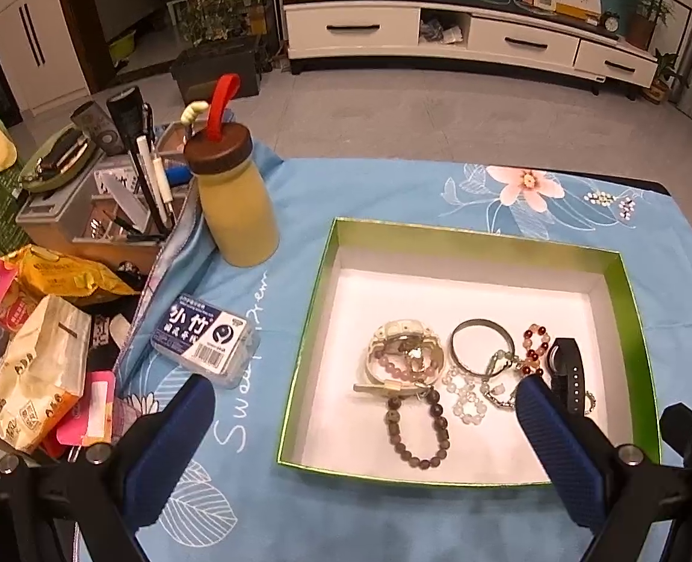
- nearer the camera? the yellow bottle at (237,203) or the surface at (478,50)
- The yellow bottle at (237,203) is closer.
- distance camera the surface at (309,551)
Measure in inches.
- About 8.8 inches.
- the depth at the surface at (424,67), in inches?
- Roughly 62.0 inches.
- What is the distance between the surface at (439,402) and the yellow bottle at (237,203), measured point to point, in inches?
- ~9.7 inches
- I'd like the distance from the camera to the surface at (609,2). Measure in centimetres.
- Close to 121.4 centimetres.
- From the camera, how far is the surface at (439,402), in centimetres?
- 28.8 centimetres or so.
